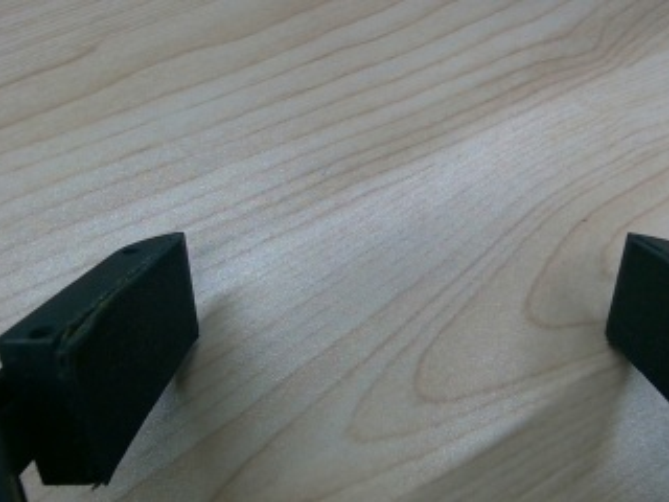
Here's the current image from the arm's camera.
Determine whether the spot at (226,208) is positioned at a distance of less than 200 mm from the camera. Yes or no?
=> Yes.
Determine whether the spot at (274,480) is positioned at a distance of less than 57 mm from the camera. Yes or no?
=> No.
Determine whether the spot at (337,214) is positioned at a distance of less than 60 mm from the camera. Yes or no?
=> No.
